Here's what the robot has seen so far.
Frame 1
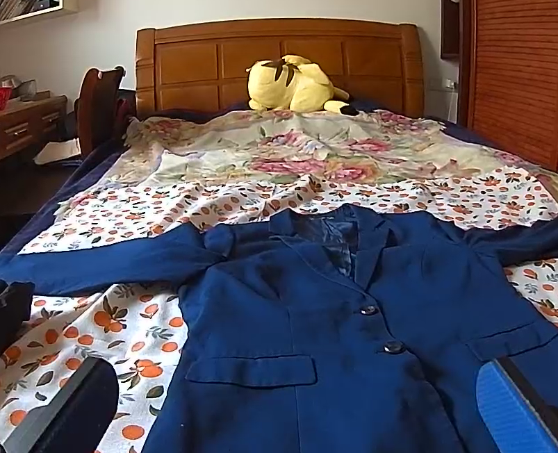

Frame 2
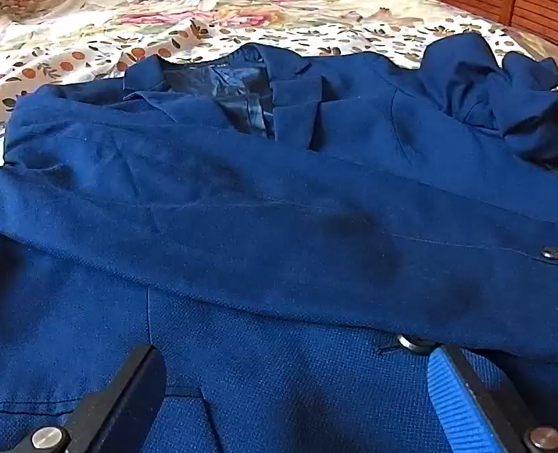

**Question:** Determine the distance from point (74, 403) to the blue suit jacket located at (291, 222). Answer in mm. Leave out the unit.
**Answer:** 143

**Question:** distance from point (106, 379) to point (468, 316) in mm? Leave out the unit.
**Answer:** 160

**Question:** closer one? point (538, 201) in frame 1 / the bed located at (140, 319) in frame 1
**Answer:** bed located at (140, 319) in frame 1

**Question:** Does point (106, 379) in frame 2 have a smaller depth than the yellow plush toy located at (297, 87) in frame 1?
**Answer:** Yes.

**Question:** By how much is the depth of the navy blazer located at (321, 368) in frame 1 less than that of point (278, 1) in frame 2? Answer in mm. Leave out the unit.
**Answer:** 666

